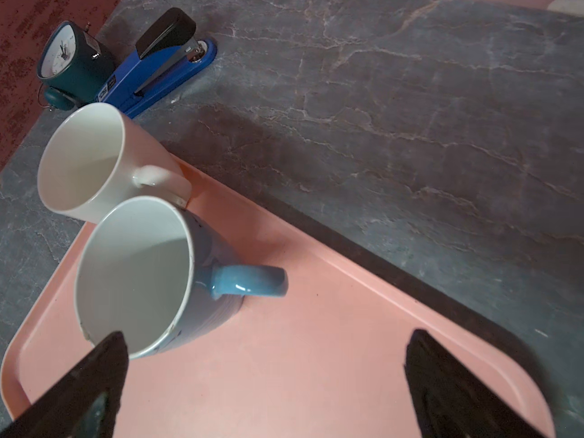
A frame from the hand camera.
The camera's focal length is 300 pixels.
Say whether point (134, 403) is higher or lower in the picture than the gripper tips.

Lower.

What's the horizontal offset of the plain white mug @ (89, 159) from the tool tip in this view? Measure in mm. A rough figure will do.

144 mm left.

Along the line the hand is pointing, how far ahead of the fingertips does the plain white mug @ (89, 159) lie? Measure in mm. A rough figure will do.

178 mm.

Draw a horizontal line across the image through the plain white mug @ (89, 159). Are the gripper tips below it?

Yes.

